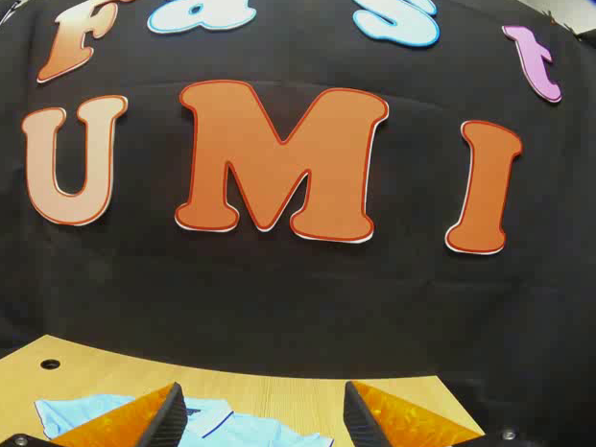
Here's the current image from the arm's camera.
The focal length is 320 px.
[request] I need to know: is the spot at pixel (159, 206) over 400 millimetres from the camera? Answer yes or no.
[reply] Yes
[request] Let me know the depth of the spot at pixel (356, 110).
[reply] 518 millimetres
[request] Find out if the spot at pixel (40, 133) is farther than 300 millimetres from the camera
Answer yes or no.
[reply] Yes
[request] How far is the spot at pixel (49, 122) from where the picture was taken?
[reply] 489 millimetres
[request] Please tell me the depth of the spot at pixel (282, 70) as seen from the camera.
[reply] 508 millimetres
[request] What is the distance between the camera and the spot at pixel (464, 300)?
[reply] 573 millimetres
[request] What's the distance between the spot at pixel (394, 259) and the spot at pixel (464, 300)?
[reply] 208 millimetres
[request] distance camera the spot at pixel (394, 259)
[reply] 555 millimetres
